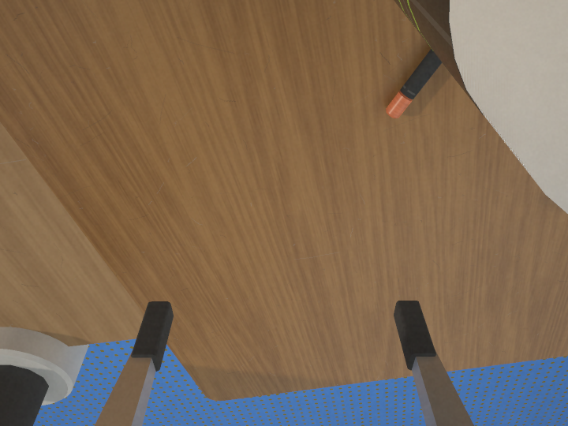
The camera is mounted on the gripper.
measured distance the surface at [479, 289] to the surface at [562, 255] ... 5.8 centimetres.
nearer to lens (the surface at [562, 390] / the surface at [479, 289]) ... The surface at [479, 289].
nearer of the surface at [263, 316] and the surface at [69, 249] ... The surface at [69, 249].
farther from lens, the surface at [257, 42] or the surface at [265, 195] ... The surface at [265, 195].
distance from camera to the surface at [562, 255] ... 28.9 centimetres.
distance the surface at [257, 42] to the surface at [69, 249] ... 18.5 centimetres.
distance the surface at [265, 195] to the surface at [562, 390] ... 234.2 centimetres.
